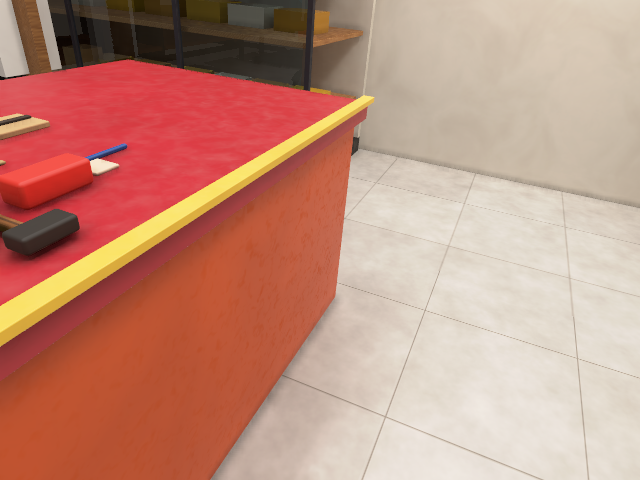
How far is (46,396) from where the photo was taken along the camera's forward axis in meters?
0.62

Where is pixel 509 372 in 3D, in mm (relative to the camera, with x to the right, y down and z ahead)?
(696, 487, 1641)

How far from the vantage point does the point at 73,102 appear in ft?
4.18

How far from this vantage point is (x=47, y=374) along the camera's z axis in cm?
60.9

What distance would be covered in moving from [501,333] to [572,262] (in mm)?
826

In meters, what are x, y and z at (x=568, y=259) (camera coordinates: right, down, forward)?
(1.317, 0.103, 2.367)

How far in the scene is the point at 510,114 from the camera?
121.32 inches

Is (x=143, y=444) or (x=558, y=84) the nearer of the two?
(x=143, y=444)

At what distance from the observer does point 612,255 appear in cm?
243.8

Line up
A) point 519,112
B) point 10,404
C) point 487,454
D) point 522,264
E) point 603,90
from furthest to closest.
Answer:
1. point 519,112
2. point 603,90
3. point 522,264
4. point 487,454
5. point 10,404

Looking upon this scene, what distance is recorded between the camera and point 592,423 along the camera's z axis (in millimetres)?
1472

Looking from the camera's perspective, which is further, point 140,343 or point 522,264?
point 522,264

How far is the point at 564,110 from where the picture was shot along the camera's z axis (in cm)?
294.1

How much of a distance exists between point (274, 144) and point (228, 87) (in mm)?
598

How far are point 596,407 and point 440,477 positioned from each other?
2.179 feet

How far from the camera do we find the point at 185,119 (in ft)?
3.98

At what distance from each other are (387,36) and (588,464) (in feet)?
9.26

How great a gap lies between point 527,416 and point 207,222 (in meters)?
1.27

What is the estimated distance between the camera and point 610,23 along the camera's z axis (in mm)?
2646

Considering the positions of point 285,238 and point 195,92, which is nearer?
point 285,238

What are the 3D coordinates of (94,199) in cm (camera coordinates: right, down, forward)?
(-39.4, -7.1, 78.1)

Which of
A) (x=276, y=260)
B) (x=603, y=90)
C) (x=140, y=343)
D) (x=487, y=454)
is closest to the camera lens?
(x=140, y=343)

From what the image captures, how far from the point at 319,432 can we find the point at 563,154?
2.65 meters
